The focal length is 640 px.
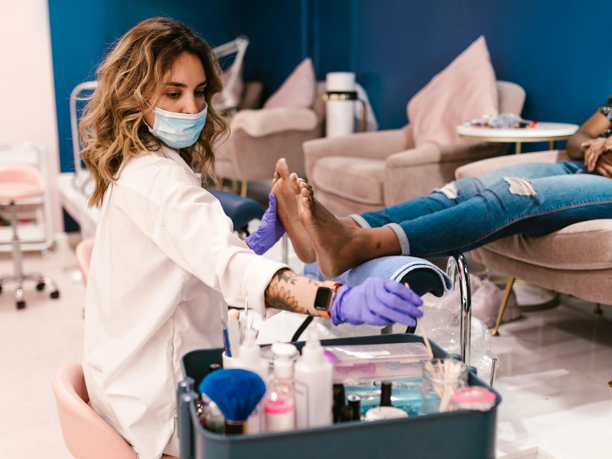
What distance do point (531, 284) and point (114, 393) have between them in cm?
233

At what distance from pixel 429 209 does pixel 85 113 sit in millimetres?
1014

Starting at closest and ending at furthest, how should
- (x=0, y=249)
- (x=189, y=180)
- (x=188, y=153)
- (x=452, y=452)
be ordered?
(x=452, y=452) → (x=189, y=180) → (x=188, y=153) → (x=0, y=249)

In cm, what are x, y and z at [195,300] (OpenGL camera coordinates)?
(-19, -12, -109)

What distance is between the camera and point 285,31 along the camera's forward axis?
5.59 m

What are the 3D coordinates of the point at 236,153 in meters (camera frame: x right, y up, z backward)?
(-0.47, 0.51, -4.36)

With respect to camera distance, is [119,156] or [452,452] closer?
[452,452]

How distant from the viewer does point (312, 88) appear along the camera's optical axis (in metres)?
4.77

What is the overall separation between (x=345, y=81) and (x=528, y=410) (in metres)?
2.79

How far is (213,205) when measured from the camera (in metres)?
0.93

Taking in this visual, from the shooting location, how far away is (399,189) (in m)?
2.87

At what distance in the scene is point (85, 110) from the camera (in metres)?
1.27

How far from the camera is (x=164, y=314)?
1.02 m

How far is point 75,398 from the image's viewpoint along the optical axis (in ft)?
3.58

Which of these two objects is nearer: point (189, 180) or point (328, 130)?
point (189, 180)

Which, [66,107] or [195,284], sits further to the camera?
[66,107]

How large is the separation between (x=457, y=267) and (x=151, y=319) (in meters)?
0.64

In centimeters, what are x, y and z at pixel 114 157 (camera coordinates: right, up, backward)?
(-33, 13, -113)

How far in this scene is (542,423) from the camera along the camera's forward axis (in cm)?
174

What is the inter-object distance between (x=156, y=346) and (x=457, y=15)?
3290mm

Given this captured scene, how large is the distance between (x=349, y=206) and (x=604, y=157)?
1354mm

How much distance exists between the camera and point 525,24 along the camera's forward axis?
3.29m

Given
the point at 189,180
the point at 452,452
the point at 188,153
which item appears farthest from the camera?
the point at 188,153
